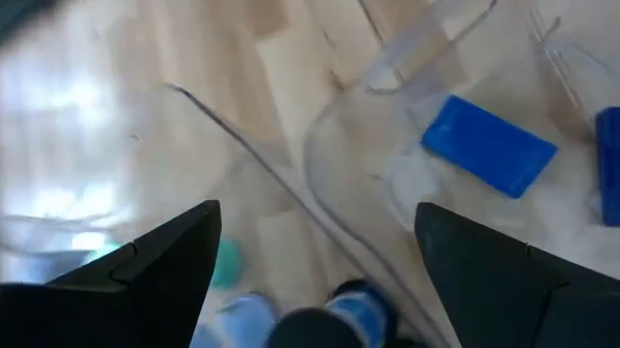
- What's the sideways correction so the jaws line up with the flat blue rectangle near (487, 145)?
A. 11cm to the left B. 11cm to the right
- B
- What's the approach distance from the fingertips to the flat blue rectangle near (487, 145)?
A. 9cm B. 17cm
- A
